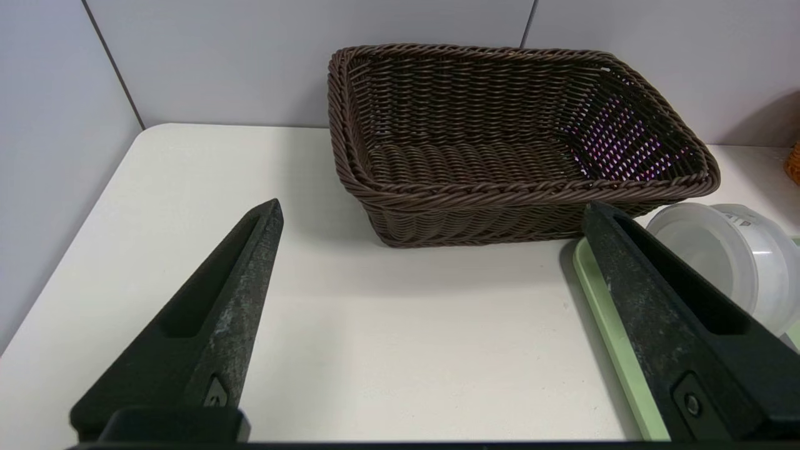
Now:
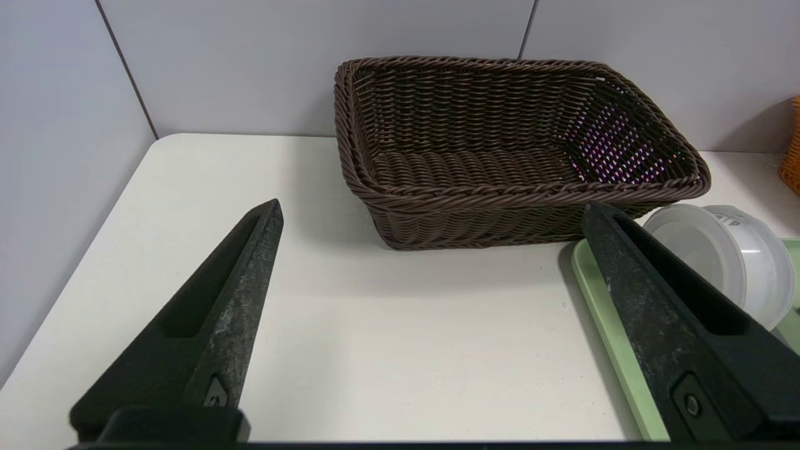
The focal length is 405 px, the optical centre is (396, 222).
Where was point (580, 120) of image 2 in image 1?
[583, 112]
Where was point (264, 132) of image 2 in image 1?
[256, 122]
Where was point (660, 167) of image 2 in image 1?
[666, 163]
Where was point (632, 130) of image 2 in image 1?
[638, 123]
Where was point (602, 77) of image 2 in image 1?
[607, 68]
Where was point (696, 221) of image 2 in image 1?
[705, 221]
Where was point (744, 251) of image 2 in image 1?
[755, 252]
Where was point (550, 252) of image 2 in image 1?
[551, 250]
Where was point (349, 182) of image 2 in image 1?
[343, 179]
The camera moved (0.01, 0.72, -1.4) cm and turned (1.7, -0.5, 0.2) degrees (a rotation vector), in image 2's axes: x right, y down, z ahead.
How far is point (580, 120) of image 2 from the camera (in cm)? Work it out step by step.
Same point in image 1: (583, 112)
Lens distortion: small
Corrected for the turn = (583, 112) rotated by (-1.7, 0.5, -0.2) degrees = (585, 124)
Disparity in x = 585 - 580 = 5 px, too small to triangulate
Estimated depth ~ 45.2 cm
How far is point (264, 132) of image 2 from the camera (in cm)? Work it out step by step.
Same point in image 1: (256, 122)
Lens distortion: small
Corrected for the turn = (256, 122) rotated by (-1.7, 0.5, -0.2) degrees = (261, 135)
Disparity in x = 261 - 264 = -3 px, too small to triangulate
Estimated depth ~ 47.9 cm
